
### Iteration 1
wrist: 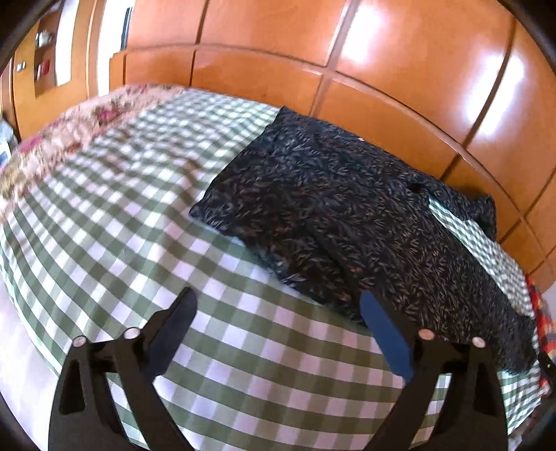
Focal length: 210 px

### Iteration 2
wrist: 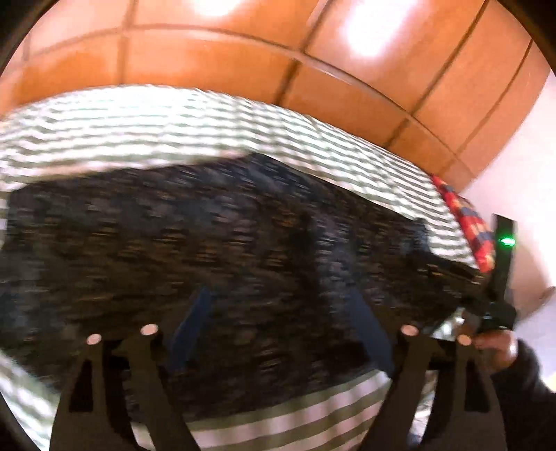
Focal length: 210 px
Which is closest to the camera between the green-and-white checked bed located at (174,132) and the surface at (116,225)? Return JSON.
{"result": "surface at (116,225)"}

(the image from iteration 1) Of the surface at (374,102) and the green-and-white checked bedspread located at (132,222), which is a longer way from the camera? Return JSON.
{"result": "surface at (374,102)"}

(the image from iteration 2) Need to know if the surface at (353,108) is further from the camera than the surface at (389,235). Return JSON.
{"result": true}

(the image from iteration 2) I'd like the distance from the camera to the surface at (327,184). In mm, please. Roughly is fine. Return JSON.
{"result_mm": 256}

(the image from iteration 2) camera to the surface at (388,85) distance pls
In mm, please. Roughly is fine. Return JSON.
{"result_mm": 421}

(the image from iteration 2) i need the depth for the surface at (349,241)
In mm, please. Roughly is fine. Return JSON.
{"result_mm": 239}

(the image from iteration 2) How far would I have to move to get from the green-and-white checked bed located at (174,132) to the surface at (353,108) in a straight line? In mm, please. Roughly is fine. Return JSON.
{"result_mm": 467}

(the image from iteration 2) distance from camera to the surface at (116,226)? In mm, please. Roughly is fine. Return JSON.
{"result_mm": 147}

